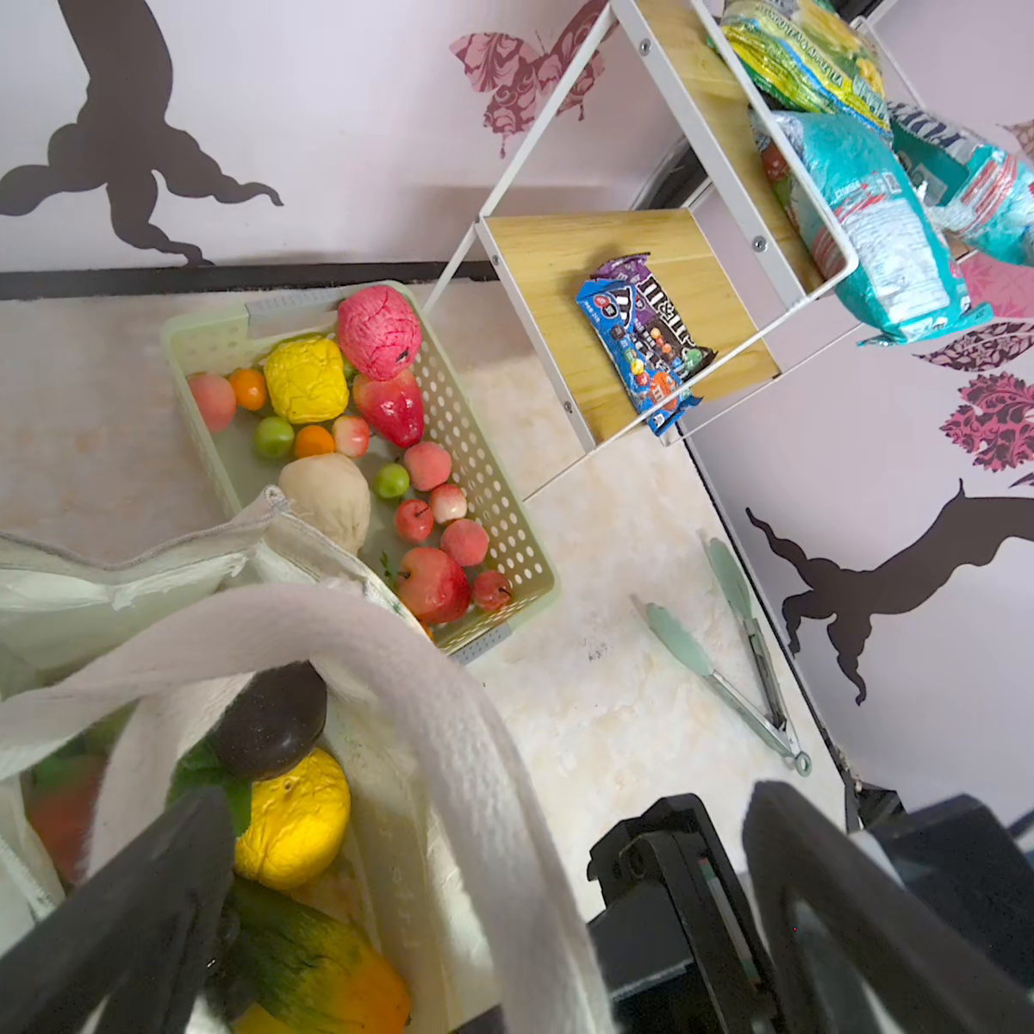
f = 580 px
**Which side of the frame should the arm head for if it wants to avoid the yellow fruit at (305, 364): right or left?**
Right.

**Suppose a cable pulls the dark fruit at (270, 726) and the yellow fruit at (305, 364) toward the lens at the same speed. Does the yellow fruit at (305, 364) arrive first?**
No.

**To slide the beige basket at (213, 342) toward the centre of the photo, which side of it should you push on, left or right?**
Left.

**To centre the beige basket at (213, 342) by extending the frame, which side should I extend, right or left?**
Left.

